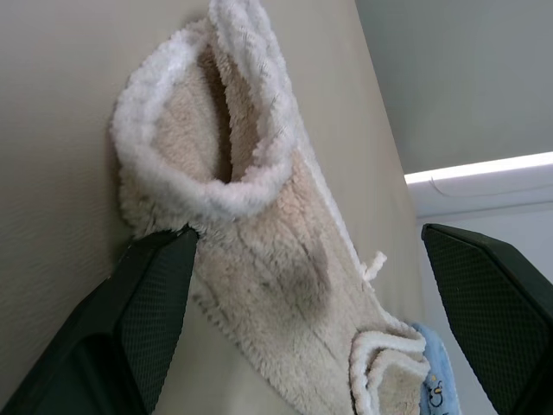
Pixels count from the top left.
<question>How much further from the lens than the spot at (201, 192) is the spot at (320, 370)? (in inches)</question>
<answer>2.5</answer>
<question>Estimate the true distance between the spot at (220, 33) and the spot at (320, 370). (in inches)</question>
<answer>5.1</answer>
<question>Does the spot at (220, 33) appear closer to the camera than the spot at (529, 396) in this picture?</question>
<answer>No.</answer>
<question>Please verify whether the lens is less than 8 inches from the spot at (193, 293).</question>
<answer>Yes.</answer>
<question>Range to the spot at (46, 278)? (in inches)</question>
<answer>2.6</answer>
